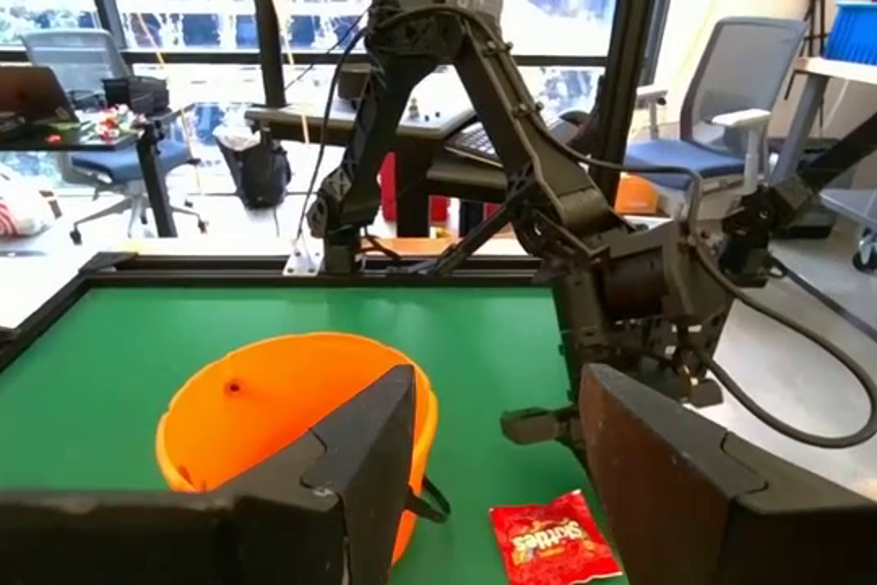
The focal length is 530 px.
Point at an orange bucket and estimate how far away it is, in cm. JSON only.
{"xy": [259, 397], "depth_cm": 38.1}
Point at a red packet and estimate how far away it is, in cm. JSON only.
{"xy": [551, 541], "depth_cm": 40.8}
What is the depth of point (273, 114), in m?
1.113
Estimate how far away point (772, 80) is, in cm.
241.2
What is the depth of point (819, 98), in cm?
227.1
